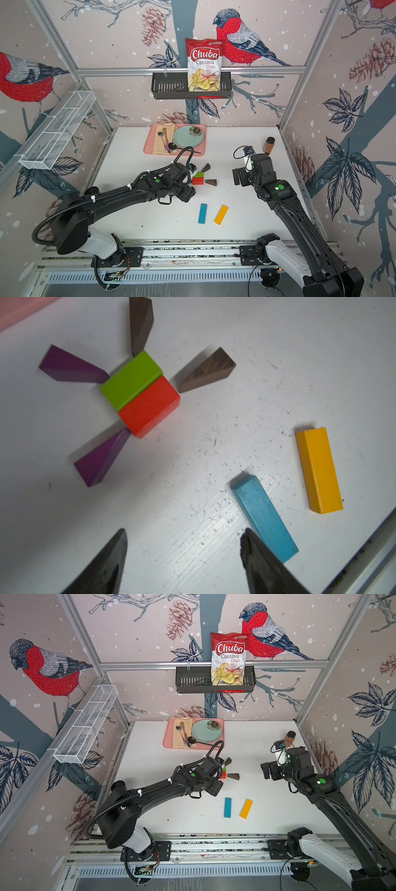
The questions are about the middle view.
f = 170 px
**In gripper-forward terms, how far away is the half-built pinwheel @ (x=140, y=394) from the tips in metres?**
0.110

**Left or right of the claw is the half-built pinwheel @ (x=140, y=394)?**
left

